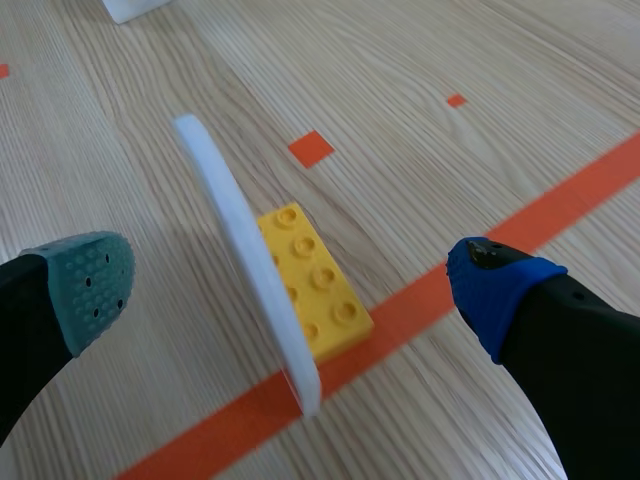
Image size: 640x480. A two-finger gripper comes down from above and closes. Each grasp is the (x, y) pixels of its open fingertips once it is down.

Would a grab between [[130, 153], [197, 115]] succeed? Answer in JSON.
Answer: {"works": false, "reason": "slips"}

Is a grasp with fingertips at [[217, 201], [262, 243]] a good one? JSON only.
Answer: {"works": false, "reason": "too_narrow"}

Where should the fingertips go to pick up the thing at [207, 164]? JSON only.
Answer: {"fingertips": [[199, 238], [274, 205]]}

